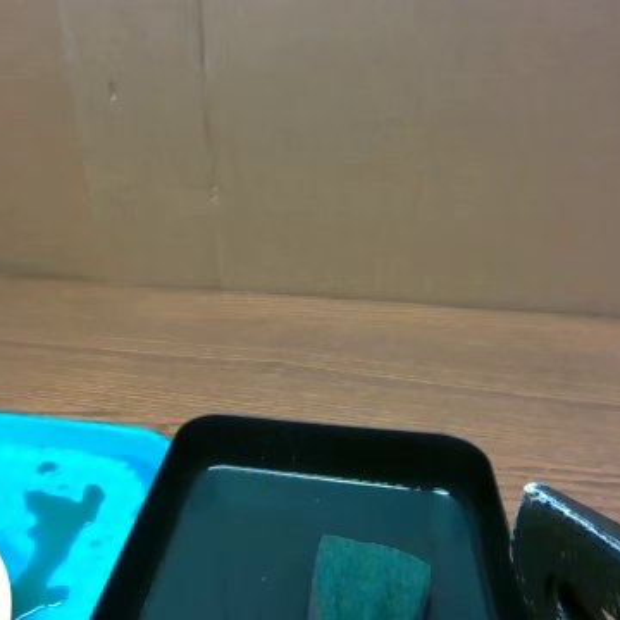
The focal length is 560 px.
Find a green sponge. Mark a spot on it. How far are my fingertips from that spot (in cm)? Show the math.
Where the fingertips would meet: pixel (242, 513), depth ≈ 9.5 cm
Green sponge: pixel (372, 582), depth ≈ 26.2 cm
Forward = object depth − fingertip depth = 26.2 − 9.5 = 16.7 cm
Right of the fingertips ≈ 6.1 cm
Down from the fingertips ≈ 9.5 cm
Total distance = √(forward² + right² + down²) = √(16.7² + 6.1² + 9.5²) = 20.2 cm
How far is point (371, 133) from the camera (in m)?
0.538
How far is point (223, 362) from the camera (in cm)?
51.1
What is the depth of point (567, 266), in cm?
55.2
